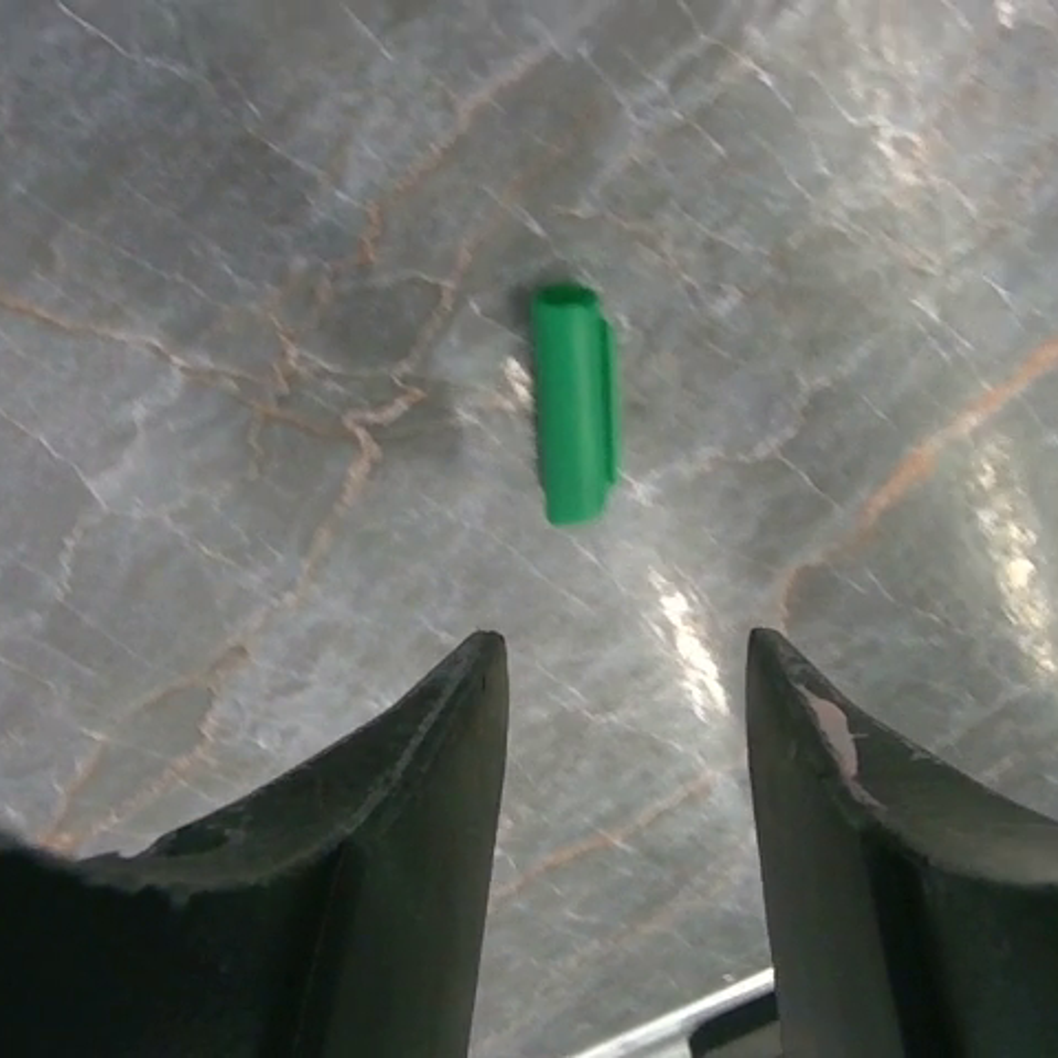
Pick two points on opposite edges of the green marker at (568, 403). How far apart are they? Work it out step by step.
Actual span ≈ 1.5 cm
Edge pixels: (536, 405), (618, 401)
Span in pixels = √((618 - 536)² + (405 - 401)²) = 82 px
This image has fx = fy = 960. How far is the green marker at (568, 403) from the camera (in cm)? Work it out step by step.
Depth = focal length · actual span / span in pixels = 960 · 1.5 / 82 = 17.6 cm
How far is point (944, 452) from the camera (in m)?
0.196
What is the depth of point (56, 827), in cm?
20.4
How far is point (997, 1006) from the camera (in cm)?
4.3
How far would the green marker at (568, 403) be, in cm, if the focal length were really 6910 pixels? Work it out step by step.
Depth = focal length · actual span / span in pixels = 6910 · 1.5 / 82 = 126.4 cm
